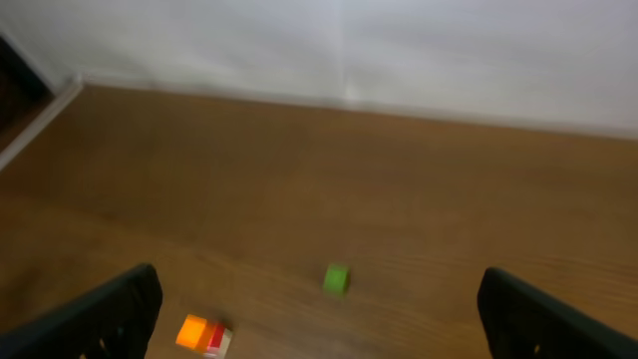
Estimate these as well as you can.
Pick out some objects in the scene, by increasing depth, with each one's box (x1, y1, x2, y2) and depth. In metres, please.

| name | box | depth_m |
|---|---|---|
| orange cube | [175, 314, 215, 354] | 0.383 |
| green cube | [323, 264, 349, 295] | 0.424 |

